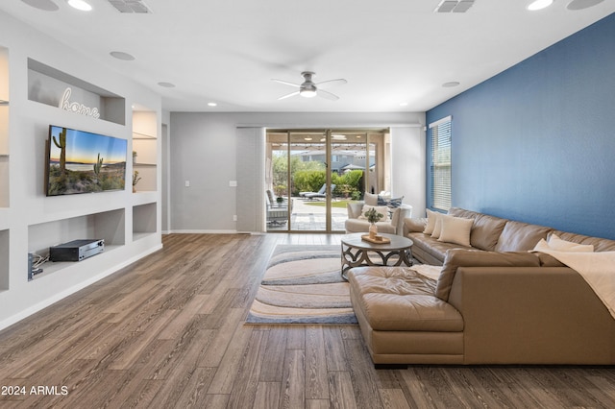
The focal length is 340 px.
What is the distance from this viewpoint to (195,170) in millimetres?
7598

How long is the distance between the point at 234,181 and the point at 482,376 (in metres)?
6.31

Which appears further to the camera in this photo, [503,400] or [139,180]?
[139,180]

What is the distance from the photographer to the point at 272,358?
7.74 ft

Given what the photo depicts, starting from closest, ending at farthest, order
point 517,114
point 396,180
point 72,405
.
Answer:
point 72,405
point 517,114
point 396,180

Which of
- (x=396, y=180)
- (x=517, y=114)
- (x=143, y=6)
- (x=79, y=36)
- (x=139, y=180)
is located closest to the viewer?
(x=143, y=6)

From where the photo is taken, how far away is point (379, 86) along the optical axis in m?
5.37

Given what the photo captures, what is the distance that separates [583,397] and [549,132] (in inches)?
111

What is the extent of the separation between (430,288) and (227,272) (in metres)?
2.78

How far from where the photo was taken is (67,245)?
3.92 m

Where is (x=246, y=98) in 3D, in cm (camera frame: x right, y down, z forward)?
(-111, -193, 615)

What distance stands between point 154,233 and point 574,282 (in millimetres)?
5638

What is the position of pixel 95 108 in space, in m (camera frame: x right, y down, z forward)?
(-2.70, -1.23, 4.32)

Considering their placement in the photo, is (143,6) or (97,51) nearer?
(143,6)

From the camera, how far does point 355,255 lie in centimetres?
469

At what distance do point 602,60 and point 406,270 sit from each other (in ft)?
8.55

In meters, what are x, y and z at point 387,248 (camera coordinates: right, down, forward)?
(0.89, 0.49, 3.77)

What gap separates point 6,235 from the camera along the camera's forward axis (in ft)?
9.59

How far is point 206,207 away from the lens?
7641mm

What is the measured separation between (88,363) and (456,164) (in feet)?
19.0

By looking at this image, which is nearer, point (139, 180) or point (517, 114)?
point (517, 114)

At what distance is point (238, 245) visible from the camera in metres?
6.33

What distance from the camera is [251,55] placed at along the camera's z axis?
3.98 metres
